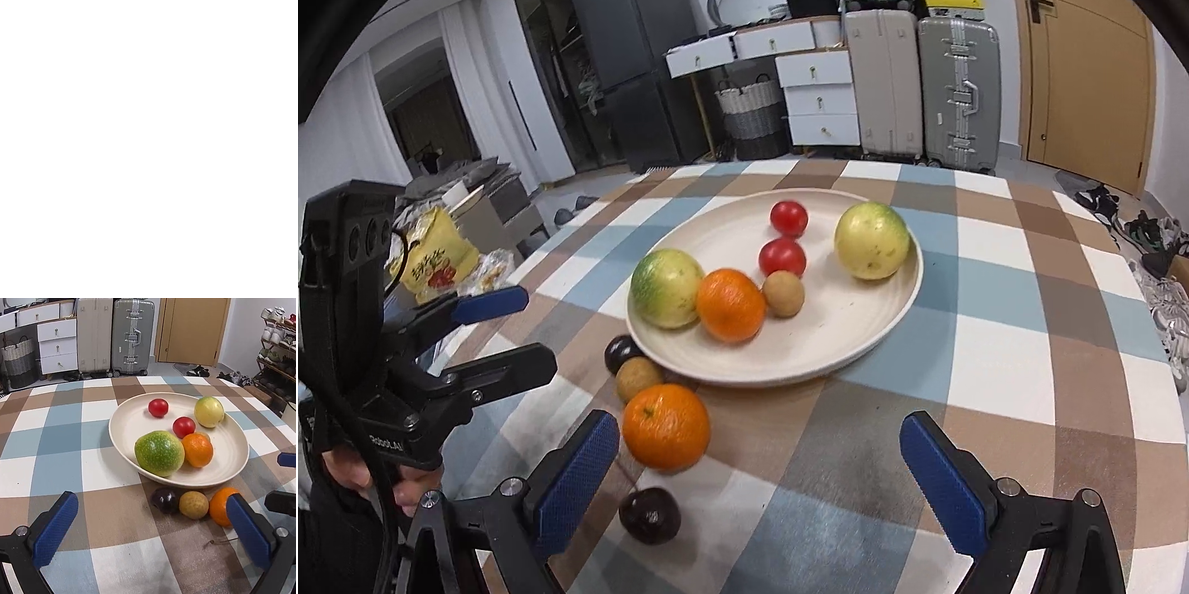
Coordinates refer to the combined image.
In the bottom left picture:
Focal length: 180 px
In this image, which is closer: the green fruit seen at (159, 452) or the door seen at (194, 309)? The green fruit is nearer the lens.
From this photo, how wide is the green fruit seen at (159, 452), in inches? Approximately 2.3 inches.
How wide must the gripper open to fit around the dark plum seen at (164, 500), in inches? Around 1.2 inches, I'd say.
What is the distance between the camera and the checked tablecloth seen at (70, 434), in inches? It's roughly 11.0 inches from the lens.
the dark plum seen at (164, 500) vs the basket seen at (19, 361), which is further away The basket is deeper.
